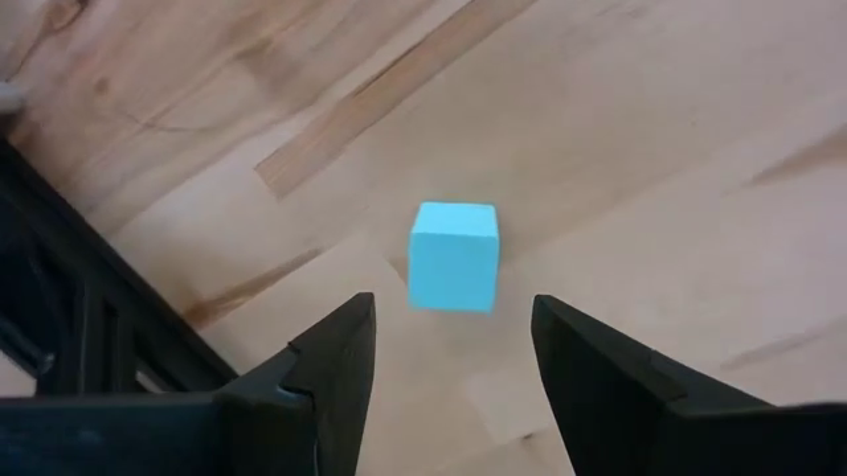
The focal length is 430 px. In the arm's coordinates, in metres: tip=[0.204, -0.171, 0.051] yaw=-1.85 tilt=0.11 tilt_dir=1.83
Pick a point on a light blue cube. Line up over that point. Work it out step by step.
Light blue cube: at (454, 242)
Going straight down, the gripper lands at: (467, 257)
Offset right in the image: about -0.005 m
Offset up in the image: about 0.005 m
Image right, in the arm's axes = (cos(yaw), sin(yaw)) = (cos(-1.85), sin(-1.85)) = (-0.276, -0.961)
Image up, in the arm's axes = (-sin(yaw), cos(yaw)) = (0.961, -0.276)
Move = offset right * image right + offset up * image up = -0.005 * (-0.276, -0.961) + 0.005 * (0.961, -0.276) = (0.006, 0.003) m
Goal = tip + move = (0.204, -0.171) + (0.006, 0.003) = (0.210, -0.168) m
Length of the move = sqrt(0.006^2 + 0.003^2) = 0.007 m
Lined up to begin with (within 0.02 m)? 0.007 < 0.02, so yes
